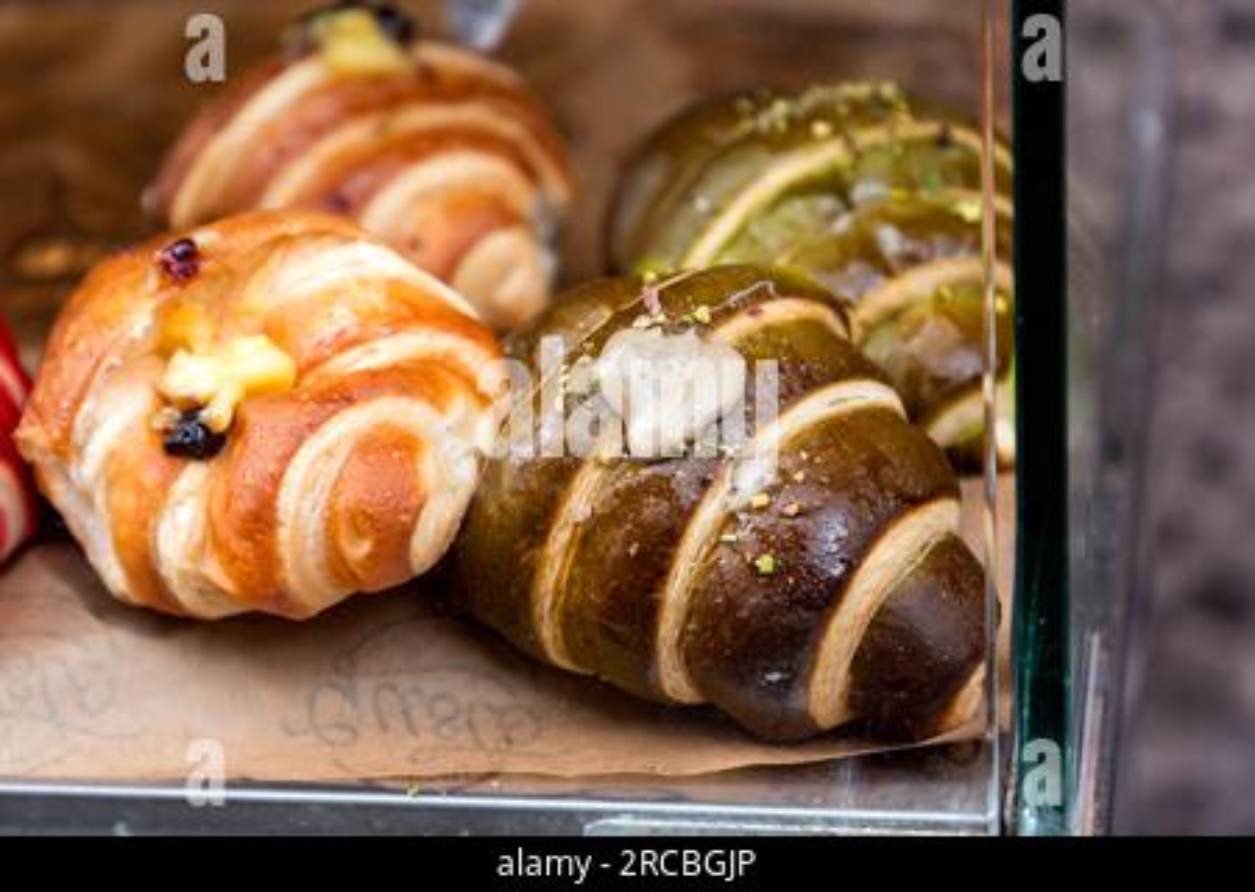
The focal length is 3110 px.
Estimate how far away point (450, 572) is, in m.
0.71
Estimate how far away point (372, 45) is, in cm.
84.3
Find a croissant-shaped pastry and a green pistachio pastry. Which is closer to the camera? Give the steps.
Croissant-shaped pastry: pixel (737, 519), depth ≈ 66.8 cm
Green pistachio pastry: pixel (843, 229), depth ≈ 77.1 cm
Depths: 66.8 < 77.1
Answer: croissant-shaped pastry
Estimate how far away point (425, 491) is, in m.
0.70
